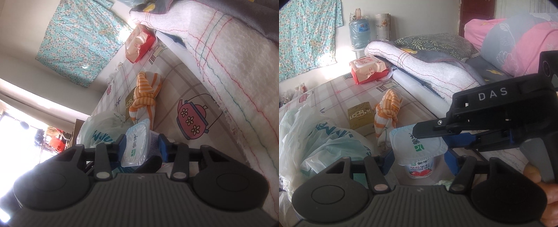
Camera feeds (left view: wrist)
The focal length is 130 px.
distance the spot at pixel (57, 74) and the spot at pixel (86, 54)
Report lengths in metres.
0.675 metres.
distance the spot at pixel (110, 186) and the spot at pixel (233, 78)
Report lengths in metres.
0.119 metres.
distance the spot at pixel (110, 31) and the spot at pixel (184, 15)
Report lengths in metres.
1.760 metres.
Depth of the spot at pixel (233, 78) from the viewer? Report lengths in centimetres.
9.2 centimetres.
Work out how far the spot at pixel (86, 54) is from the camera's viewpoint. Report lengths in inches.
68.3 inches.
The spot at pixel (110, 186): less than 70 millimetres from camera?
Yes.
